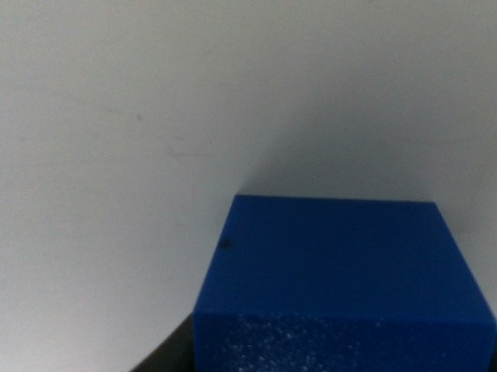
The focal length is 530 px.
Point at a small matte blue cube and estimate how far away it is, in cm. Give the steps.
Position in the image: (345, 324)
Edge pixels: (194, 309), (489, 309)
Size in the image = 489 - 194 = 295 px
True size: about 5.2 cm
Depth = focal length * true size / size in the image = 530 * 5.2 / 295 = 9.3 cm
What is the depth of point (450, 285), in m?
0.101
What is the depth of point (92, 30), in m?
0.121
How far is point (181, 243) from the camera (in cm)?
14.1
